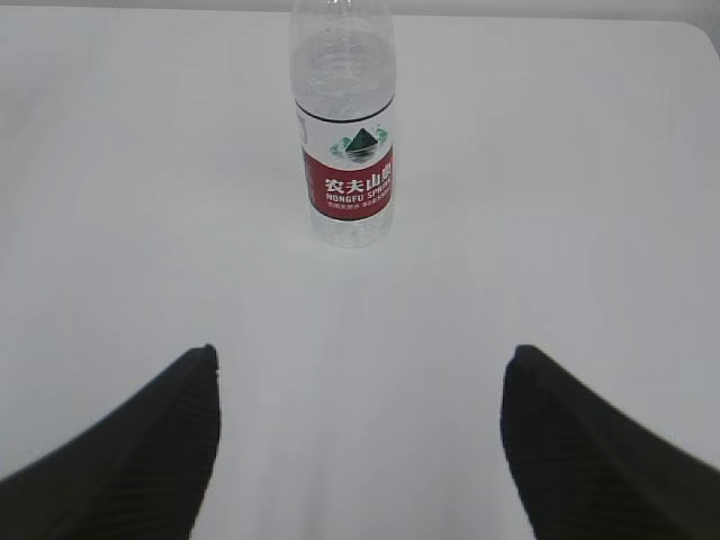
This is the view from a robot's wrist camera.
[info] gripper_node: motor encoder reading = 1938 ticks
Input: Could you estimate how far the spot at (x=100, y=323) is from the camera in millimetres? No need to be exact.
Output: 404 mm
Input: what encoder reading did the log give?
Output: 1938 ticks
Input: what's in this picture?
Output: a clear bottle with a red and white label stands on a plain white surface, with two dark gripper fingers in the lower corners.
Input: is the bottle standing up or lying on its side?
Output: it's standing upright.
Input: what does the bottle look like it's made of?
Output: clear plastic
